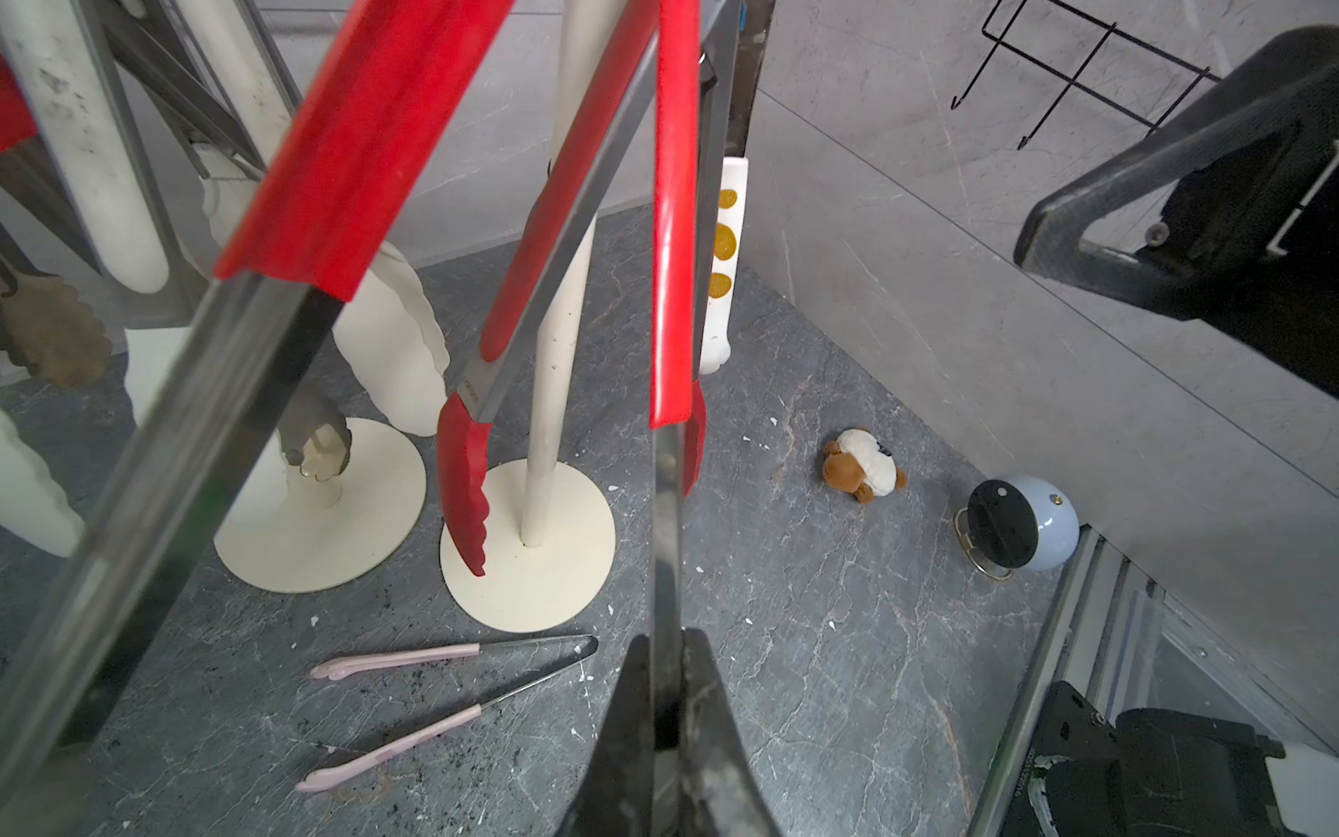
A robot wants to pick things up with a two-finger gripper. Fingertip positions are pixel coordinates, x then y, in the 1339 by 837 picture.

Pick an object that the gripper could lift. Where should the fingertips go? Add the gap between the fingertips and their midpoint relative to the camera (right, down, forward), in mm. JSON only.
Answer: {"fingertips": [[462, 694], [471, 742]], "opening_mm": 28, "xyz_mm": [-134, 199, 313]}

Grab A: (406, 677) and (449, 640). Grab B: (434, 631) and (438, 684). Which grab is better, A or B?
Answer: B

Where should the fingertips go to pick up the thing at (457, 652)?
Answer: [[467, 676], [471, 629]]

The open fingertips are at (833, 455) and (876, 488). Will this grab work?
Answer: No

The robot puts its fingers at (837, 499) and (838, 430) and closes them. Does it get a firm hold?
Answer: Yes

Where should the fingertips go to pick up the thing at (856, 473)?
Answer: [[824, 439], [887, 504]]

